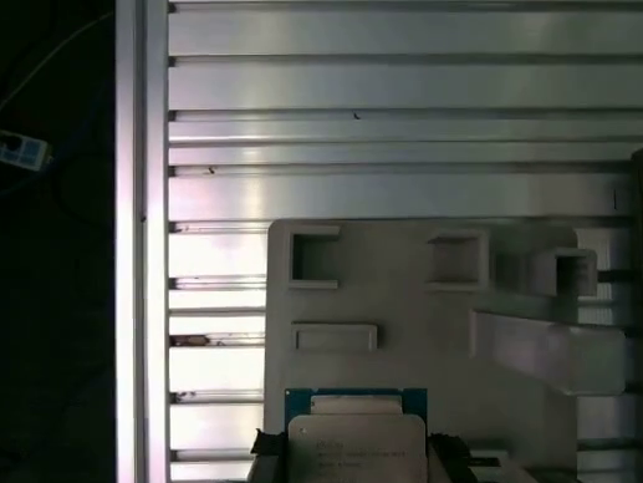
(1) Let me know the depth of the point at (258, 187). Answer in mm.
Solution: roughly 350 mm
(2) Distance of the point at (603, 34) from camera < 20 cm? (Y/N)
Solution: N
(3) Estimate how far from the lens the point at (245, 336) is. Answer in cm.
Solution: roughly 34.2 cm
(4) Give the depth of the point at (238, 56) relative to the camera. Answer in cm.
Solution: roughly 36.0 cm
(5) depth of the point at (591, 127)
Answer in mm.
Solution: roughly 357 mm
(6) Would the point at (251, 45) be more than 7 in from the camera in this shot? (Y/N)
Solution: Y
